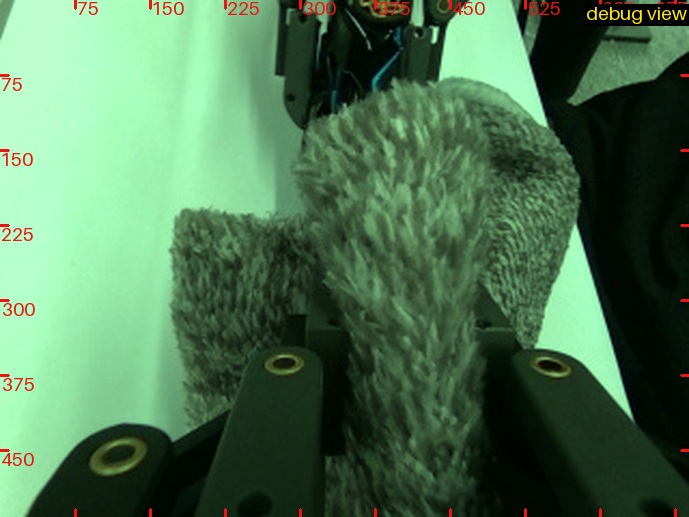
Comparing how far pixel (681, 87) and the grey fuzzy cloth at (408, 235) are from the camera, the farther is pixel (681, 87).
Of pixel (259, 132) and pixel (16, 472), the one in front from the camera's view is pixel (16, 472).
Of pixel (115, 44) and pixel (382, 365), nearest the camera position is pixel (382, 365).
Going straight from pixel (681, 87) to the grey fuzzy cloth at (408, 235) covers 378 mm.
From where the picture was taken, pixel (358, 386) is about 77 mm away.
